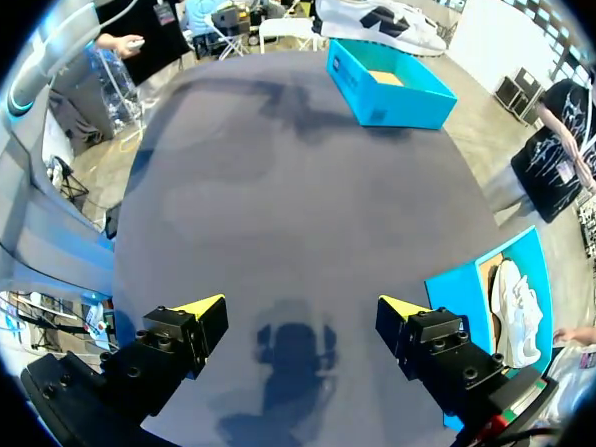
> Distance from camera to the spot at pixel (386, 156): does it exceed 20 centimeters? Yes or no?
Yes.
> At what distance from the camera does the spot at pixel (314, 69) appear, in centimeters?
63.0
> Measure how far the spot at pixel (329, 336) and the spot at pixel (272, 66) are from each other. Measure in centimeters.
86.7
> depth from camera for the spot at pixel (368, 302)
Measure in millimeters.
329
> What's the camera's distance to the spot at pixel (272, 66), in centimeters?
63.9
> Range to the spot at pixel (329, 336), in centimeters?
30.7
